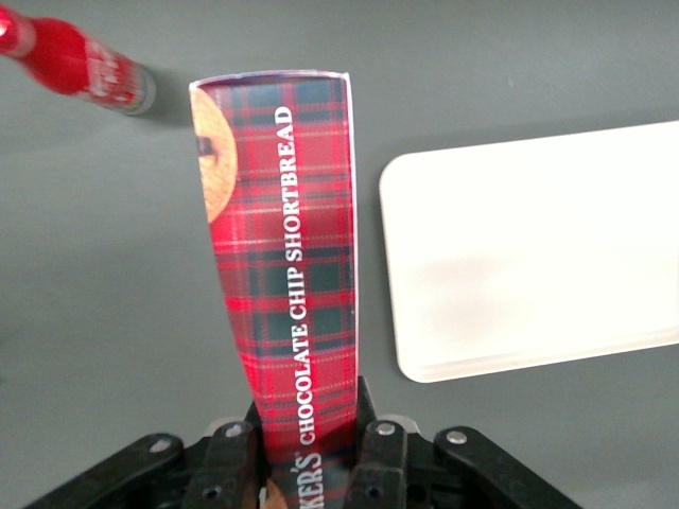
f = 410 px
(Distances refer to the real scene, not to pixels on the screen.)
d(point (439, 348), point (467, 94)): 28.4 centimeters
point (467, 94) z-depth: 43.5 centimeters
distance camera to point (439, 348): 48.2 centimeters
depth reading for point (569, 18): 42.6 centimeters
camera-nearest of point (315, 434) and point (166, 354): point (315, 434)
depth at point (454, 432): 11.0 centimeters
